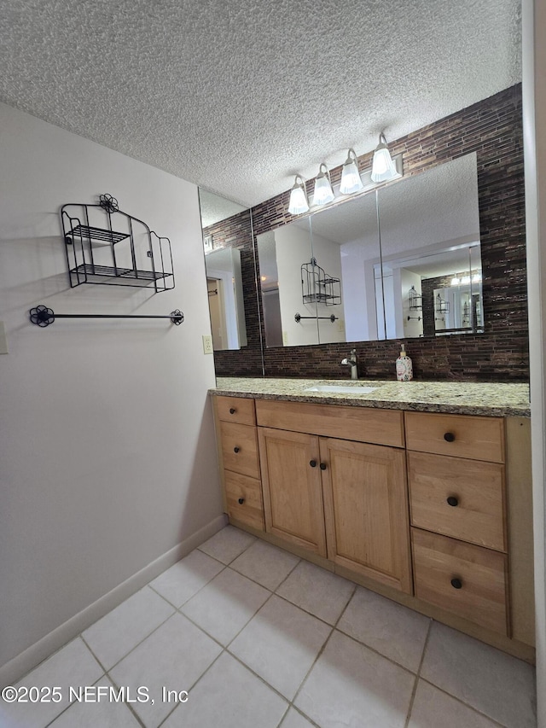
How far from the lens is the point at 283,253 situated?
217cm

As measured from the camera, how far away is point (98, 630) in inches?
51.8

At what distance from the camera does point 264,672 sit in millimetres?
1097

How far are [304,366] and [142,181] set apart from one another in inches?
57.8

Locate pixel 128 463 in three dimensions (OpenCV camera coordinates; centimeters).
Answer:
(-72, 50, 151)

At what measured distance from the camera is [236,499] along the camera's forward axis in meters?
1.86

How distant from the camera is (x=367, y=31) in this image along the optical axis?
1021mm

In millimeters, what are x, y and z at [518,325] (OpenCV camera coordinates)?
(1116, -175, 1375)

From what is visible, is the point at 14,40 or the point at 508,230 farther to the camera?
the point at 508,230

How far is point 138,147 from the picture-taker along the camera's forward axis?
58.8 inches

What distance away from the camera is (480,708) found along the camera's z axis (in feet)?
3.10

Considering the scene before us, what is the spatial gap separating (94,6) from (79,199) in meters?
0.67

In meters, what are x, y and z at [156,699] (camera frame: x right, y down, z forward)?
(-0.40, 1.16, 1.04)

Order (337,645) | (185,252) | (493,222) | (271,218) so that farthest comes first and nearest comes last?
(271,218), (185,252), (493,222), (337,645)

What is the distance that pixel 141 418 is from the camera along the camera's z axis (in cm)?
156

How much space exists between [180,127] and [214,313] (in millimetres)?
1088

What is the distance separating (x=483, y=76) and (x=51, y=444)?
234 centimetres

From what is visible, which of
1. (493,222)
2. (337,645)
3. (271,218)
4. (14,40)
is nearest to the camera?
(14,40)

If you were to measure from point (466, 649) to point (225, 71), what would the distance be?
2324 mm

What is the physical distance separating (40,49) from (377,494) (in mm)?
2007

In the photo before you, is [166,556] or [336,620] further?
[166,556]

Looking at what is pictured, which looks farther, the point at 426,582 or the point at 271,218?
the point at 271,218

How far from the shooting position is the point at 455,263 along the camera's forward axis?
1.52 m
